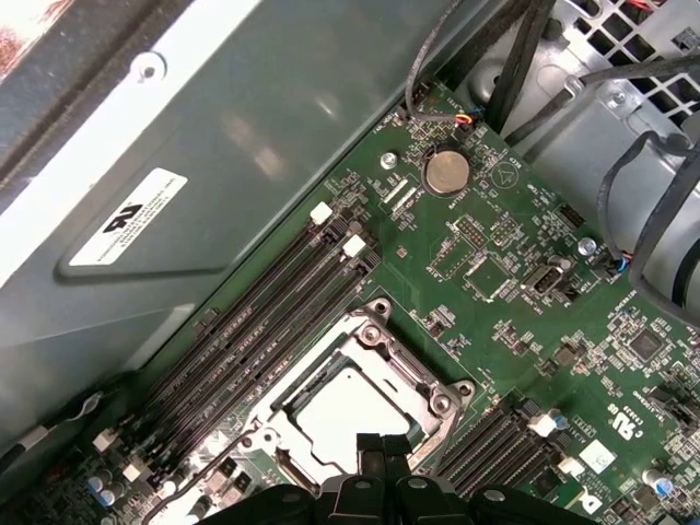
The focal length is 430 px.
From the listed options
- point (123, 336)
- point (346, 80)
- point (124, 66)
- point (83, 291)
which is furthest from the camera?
point (123, 336)

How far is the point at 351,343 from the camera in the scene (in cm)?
20.3

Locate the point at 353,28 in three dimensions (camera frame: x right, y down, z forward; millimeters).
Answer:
(1, -65, 117)

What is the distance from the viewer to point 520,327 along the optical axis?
0.20 m

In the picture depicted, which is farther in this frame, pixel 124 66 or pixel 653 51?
pixel 653 51

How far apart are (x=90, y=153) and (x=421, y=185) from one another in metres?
0.16

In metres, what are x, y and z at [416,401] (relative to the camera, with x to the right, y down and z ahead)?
(0.031, 0.062, 0.200)

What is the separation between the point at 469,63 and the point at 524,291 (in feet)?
0.39

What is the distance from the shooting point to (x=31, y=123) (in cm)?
6.0

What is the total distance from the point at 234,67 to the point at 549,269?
0.16 m

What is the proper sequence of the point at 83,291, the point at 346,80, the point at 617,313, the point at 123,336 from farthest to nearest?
the point at 617,313 → the point at 123,336 → the point at 346,80 → the point at 83,291

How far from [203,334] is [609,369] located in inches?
7.69

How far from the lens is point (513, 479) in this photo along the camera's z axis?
20.1cm

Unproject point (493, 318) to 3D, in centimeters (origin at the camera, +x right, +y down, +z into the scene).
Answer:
(6.8, 2.4, 20.5)

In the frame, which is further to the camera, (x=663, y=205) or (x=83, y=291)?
(x=663, y=205)

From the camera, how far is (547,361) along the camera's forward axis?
202 mm

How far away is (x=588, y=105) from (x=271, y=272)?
0.18 m

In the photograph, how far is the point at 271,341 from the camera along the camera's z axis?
21.0cm

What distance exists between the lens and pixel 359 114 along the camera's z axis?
7.22 inches

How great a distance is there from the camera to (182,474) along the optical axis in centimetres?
21.5

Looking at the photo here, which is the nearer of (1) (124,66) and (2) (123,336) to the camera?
(1) (124,66)

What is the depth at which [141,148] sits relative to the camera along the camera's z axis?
0.08m
